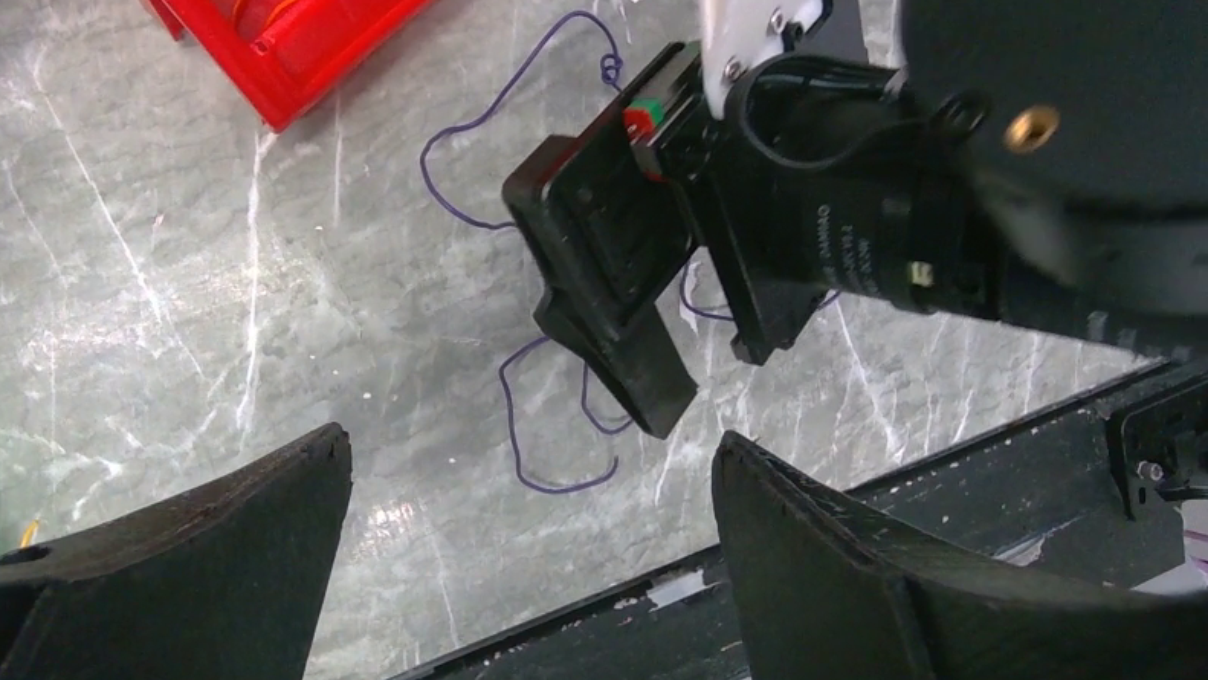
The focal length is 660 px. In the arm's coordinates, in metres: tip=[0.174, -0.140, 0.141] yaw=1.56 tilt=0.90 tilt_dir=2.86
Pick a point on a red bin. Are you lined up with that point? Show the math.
Red bin: at (287, 40)
Going straight down, the gripper lands at: (442, 394)
Offset right in the image ≈ -0.057 m
Offset up in the image ≈ 0.118 m
Image right, in the arm's axes = (cos(yaw), sin(yaw)) = (cos(1.56), sin(1.56)) = (0.011, 1.000)
Image up, in the arm's axes = (-sin(yaw), cos(yaw)) = (-1.000, 0.011)
Move = offset right * image right + offset up * image up = -0.057 * (0.011, 1.000) + 0.118 * (-1.000, 0.011) = (-0.119, -0.056) m
New position = tip + move = (0.174, -0.140) + (-0.119, -0.056) = (0.055, -0.196) m
Length of the move = sqrt((-0.119)^2 + (-0.056)^2) = 0.132 m
Lined up (within 0.02 m)? 0.132 >= 0.02, so no
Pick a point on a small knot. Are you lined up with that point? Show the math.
Small knot: at (611, 63)
Going straight down, the gripper lands at: (442, 394)
Offset right in the image ≈ 0.072 m
Offset up in the image ≈ 0.145 m
Image right, in the arm's axes = (cos(yaw), sin(yaw)) = (cos(1.56), sin(1.56)) = (0.011, 1.000)
Image up, in the arm's axes = (-sin(yaw), cos(yaw)) = (-1.000, 0.011)
Move = offset right * image right + offset up * image up = 0.072 * (0.011, 1.000) + 0.145 * (-1.000, 0.011) = (-0.144, 0.074) m
New position = tip + move = (0.174, -0.140) + (-0.144, 0.074) = (0.030, -0.066) m
Length of the move = sqrt((-0.144)^2 + 0.074^2) = 0.162 m
Lined up (within 0.02 m)? 0.162 >= 0.02, so no
